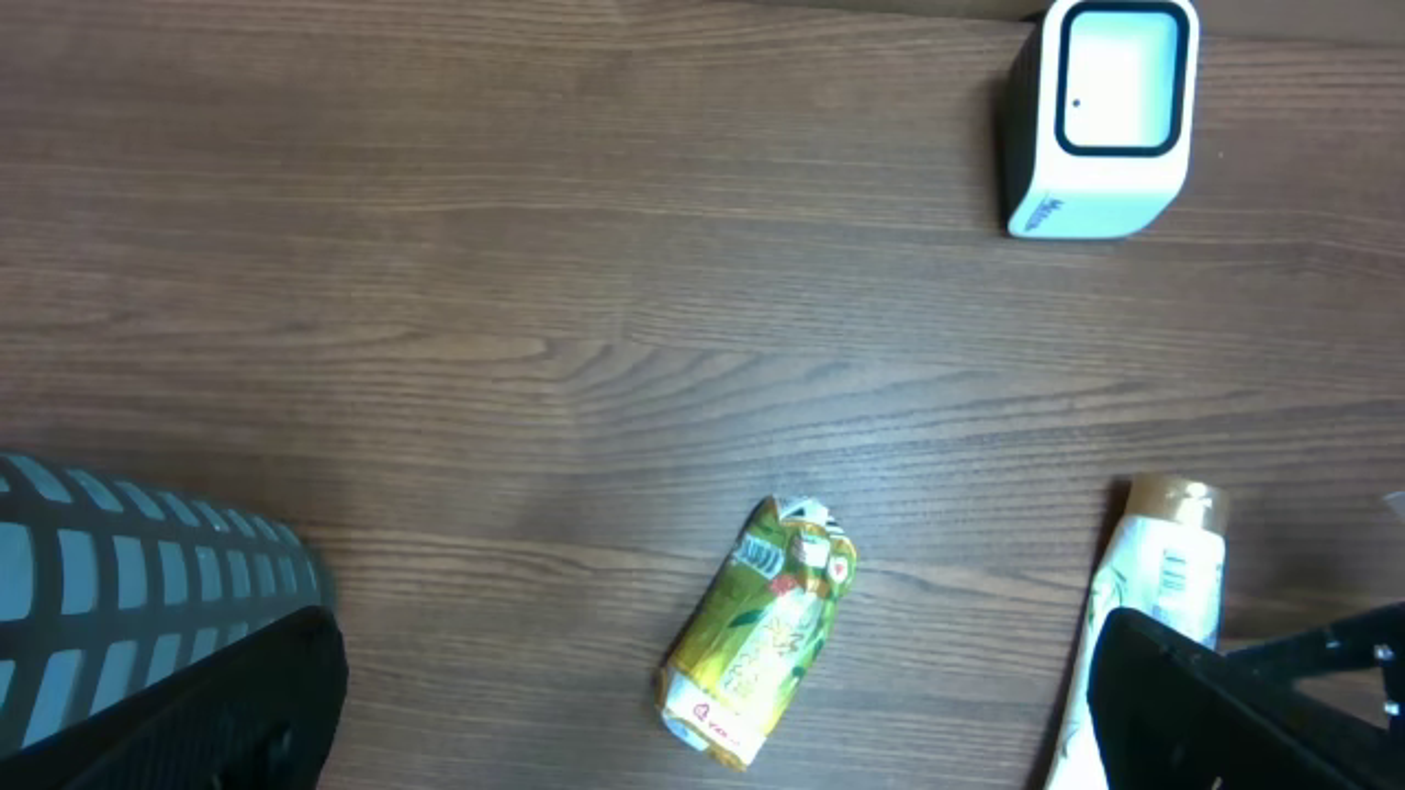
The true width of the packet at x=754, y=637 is 2.5 inches.
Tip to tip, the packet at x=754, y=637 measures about 5.4 inches.
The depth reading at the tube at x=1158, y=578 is 15.1 inches.
